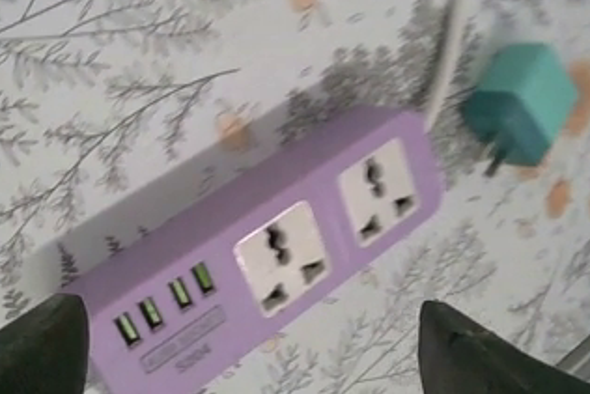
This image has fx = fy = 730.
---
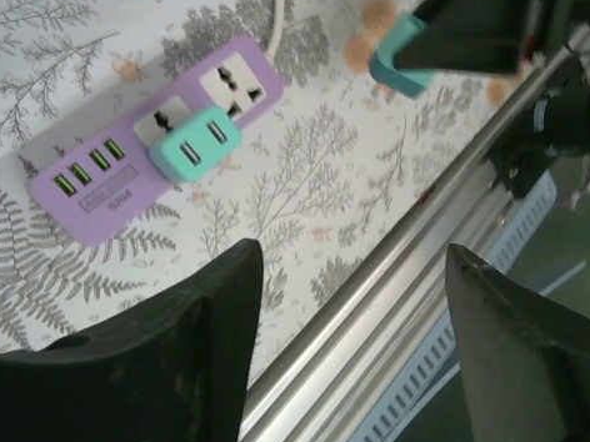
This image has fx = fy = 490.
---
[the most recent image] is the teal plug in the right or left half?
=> Left.
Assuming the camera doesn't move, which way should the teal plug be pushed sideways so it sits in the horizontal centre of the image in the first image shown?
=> Left.
